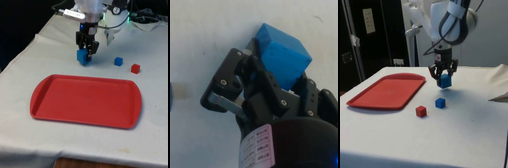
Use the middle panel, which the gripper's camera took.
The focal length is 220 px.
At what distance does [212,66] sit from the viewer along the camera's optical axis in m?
0.290

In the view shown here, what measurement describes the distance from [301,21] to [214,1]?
0.106m

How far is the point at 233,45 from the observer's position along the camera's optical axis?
0.912 ft

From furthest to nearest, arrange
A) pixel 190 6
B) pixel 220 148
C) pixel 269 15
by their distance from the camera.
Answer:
1. pixel 220 148
2. pixel 269 15
3. pixel 190 6

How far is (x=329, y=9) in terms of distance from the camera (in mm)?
272

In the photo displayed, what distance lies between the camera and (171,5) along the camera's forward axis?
0.239 m

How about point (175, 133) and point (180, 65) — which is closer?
point (180, 65)

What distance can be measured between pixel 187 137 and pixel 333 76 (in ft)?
0.812

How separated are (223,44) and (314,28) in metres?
0.115

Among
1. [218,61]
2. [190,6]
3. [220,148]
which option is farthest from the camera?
[220,148]

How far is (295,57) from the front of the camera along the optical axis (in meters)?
0.215

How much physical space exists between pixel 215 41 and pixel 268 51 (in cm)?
8.9

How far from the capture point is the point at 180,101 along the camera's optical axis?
315 mm

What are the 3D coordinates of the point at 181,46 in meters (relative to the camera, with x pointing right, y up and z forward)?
(-0.089, 0.046, 0.267)

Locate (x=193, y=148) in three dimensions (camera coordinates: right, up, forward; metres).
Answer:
(-0.105, -0.112, 0.378)

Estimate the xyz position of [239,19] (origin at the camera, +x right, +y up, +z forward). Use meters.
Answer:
(-0.017, 0.076, 0.260)

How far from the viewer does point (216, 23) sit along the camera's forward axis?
10.17 inches

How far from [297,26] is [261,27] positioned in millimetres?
48

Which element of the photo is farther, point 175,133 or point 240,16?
point 175,133

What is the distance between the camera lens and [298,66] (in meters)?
0.220

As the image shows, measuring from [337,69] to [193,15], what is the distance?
21.0 cm

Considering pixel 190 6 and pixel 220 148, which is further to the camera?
pixel 220 148

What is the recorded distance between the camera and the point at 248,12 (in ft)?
0.845
